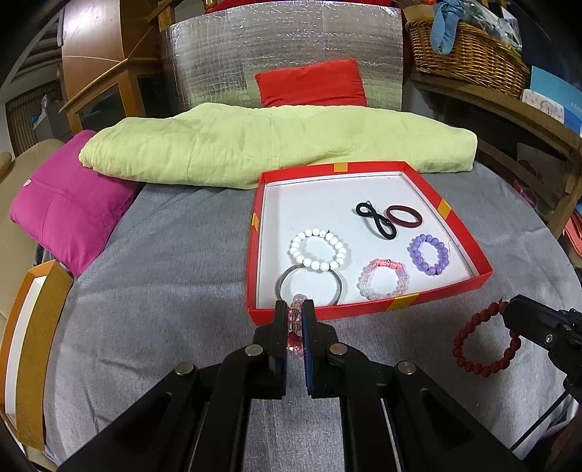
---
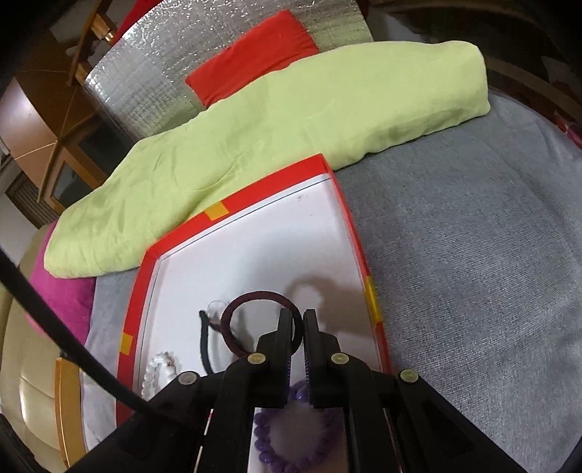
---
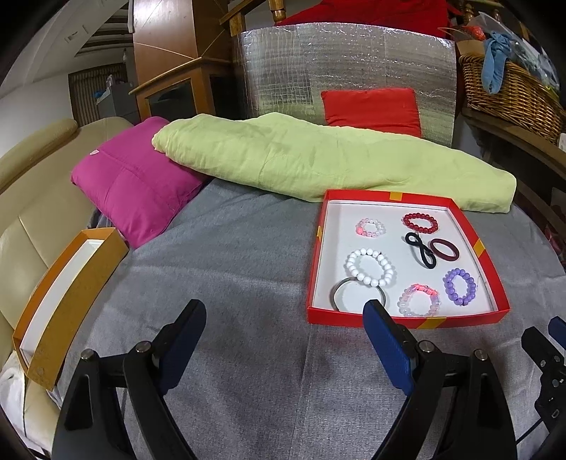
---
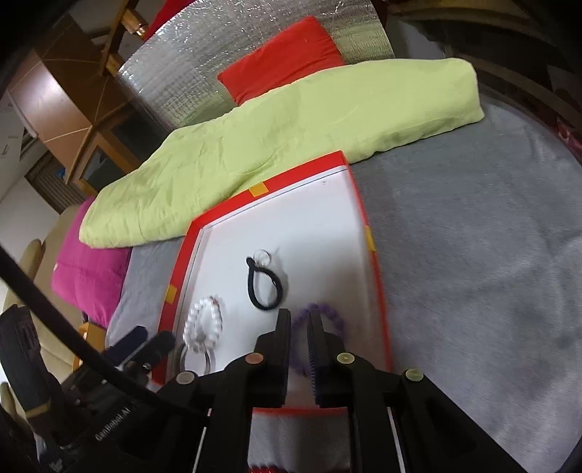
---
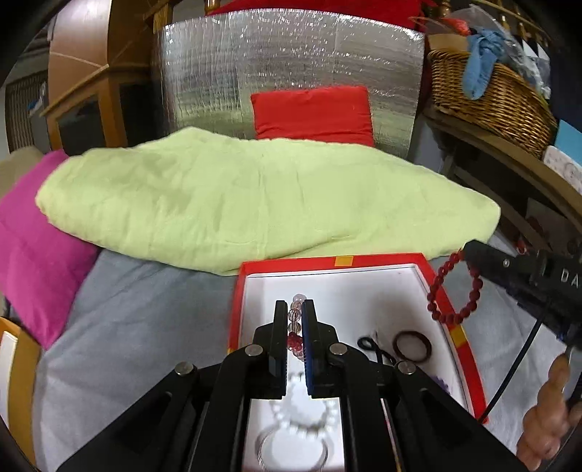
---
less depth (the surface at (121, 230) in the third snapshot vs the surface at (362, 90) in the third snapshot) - The surface at (121, 230) in the third snapshot.
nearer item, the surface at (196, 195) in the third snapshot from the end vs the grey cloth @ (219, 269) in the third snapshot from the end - The grey cloth @ (219, 269) in the third snapshot from the end.
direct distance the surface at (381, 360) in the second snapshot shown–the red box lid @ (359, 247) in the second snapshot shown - 6.3 cm.
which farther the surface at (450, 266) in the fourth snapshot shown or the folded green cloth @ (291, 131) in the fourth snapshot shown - The folded green cloth @ (291, 131) in the fourth snapshot shown.
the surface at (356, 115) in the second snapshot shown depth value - 17.7 cm.
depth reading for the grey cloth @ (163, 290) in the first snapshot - 24.0 cm.
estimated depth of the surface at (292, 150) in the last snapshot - 48.3 cm.
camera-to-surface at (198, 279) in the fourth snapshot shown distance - 29.4 cm.
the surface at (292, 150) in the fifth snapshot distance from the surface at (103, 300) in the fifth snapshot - 48.9 cm.
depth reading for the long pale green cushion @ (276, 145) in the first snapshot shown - 36.4 cm.
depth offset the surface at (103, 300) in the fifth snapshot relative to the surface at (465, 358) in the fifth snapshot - 7.4 cm.
